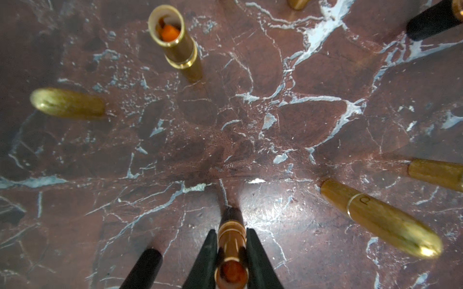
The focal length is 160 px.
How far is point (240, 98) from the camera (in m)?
0.135
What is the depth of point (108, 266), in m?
0.144
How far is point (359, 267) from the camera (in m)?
0.153
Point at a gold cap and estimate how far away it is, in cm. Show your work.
Location: (391, 224)
Endpoints: (373, 233), (389, 205)
Size in pixels = √((389 − 373)² + (233 − 205)²) = 32 px
Real size ≈ 1.8 cm
Depth = focal length × real size / size in pixels = 160 × 1.8 / 32 = 9.0 cm
